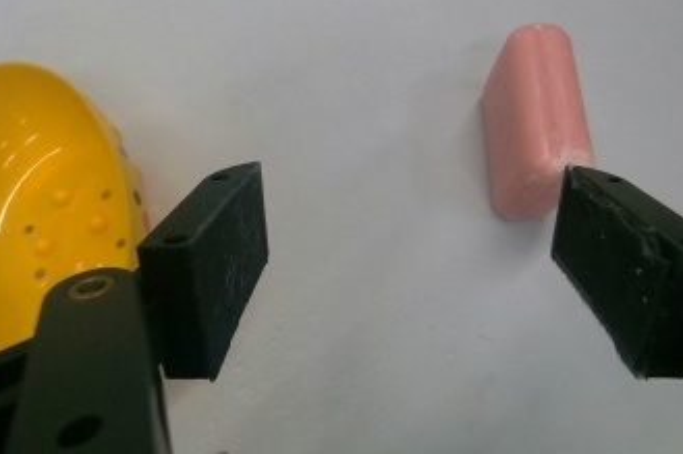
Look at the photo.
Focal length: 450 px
At its longest, the pink sausage measures roughly 0.08 m.
